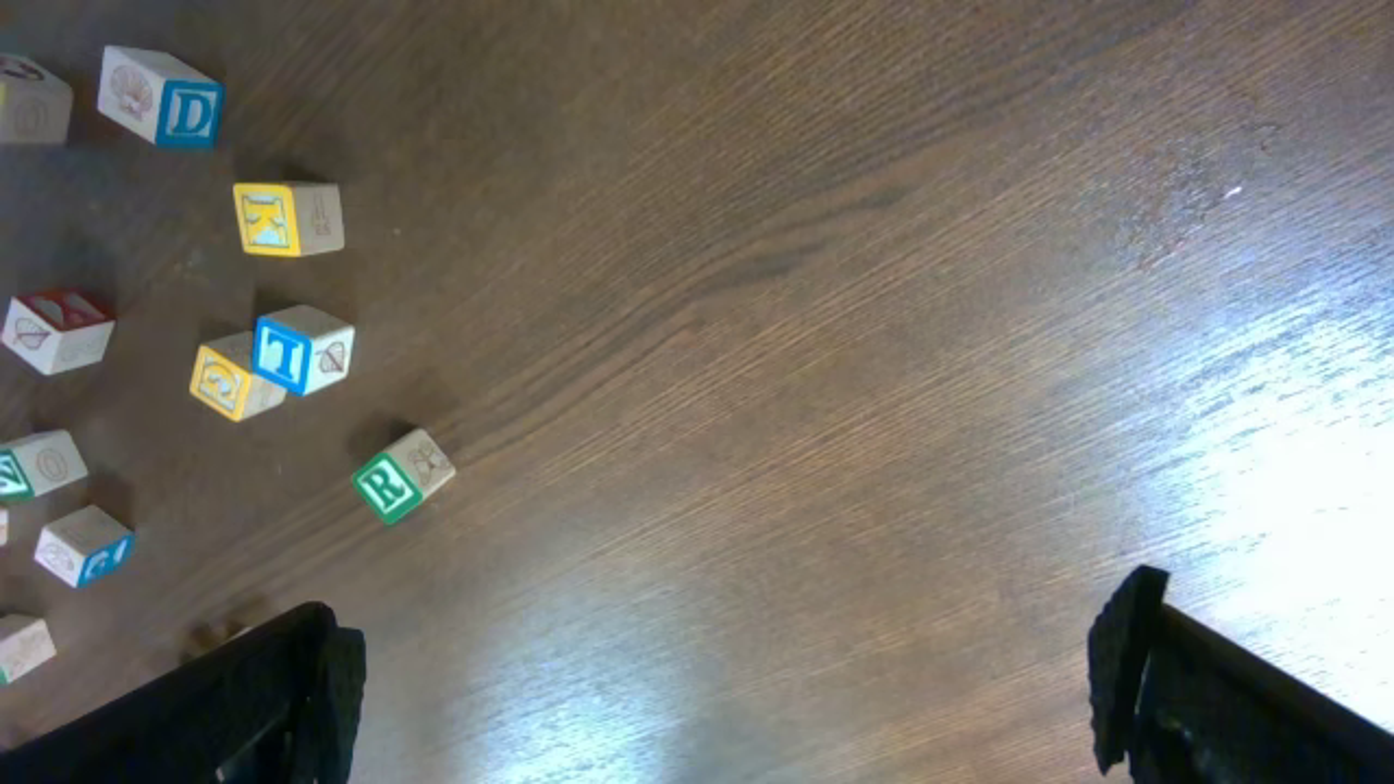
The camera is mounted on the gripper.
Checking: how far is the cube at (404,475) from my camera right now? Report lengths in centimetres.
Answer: 33.7cm
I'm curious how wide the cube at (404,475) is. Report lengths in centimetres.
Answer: 3.0cm
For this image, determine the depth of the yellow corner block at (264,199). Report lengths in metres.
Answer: 0.305m
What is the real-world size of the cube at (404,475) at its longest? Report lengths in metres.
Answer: 0.043m
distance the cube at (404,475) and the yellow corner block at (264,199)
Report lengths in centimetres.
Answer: 13.7cm
